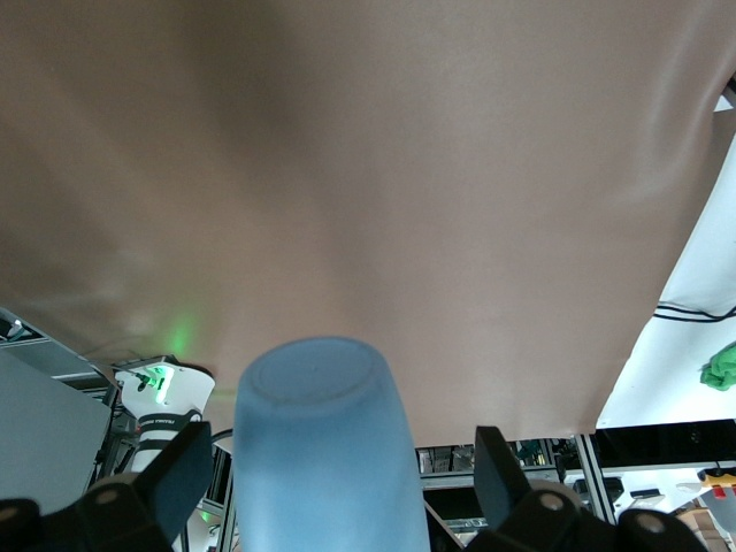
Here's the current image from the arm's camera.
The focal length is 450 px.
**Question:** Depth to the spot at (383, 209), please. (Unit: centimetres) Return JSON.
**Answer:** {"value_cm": 60.5}

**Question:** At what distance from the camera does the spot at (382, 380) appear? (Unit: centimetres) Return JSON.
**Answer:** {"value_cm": 18.3}

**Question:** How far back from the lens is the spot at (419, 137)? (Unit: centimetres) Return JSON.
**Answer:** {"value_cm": 51.6}

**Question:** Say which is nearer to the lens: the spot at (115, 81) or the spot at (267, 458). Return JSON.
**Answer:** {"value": "spot at (267, 458)"}

